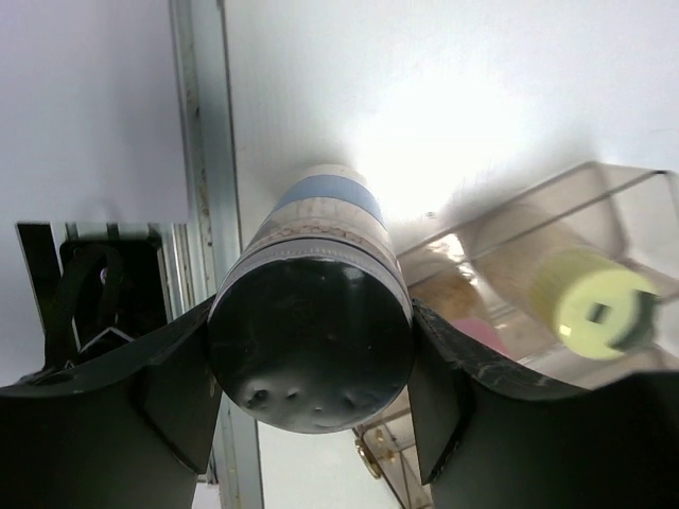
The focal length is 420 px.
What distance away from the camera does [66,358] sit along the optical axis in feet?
0.847

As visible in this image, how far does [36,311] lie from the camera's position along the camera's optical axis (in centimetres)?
31.5

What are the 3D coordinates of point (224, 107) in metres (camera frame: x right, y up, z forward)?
(-0.070, 0.099, 0.273)

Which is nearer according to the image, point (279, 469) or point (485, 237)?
point (485, 237)

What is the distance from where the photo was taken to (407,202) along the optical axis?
28.8cm

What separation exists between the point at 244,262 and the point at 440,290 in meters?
0.186

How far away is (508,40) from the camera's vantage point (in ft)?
0.843

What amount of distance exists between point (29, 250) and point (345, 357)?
0.296 m

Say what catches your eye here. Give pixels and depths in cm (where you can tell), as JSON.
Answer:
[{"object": "clear tray", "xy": [642, 186]}, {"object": "metal rail", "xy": [207, 127], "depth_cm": 27.6}, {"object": "dark lid", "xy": [318, 308], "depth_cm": 10.5}]

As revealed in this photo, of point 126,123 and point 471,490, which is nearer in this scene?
point 471,490

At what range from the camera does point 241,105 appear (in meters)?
0.269

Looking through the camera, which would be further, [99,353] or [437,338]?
[99,353]

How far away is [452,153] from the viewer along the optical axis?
27.8cm

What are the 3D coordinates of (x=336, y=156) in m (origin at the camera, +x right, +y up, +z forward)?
(0.004, 0.068, 0.279)

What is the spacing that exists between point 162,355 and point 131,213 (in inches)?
8.89

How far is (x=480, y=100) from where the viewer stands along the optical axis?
268mm

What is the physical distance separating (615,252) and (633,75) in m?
0.118

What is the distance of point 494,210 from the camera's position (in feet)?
0.949
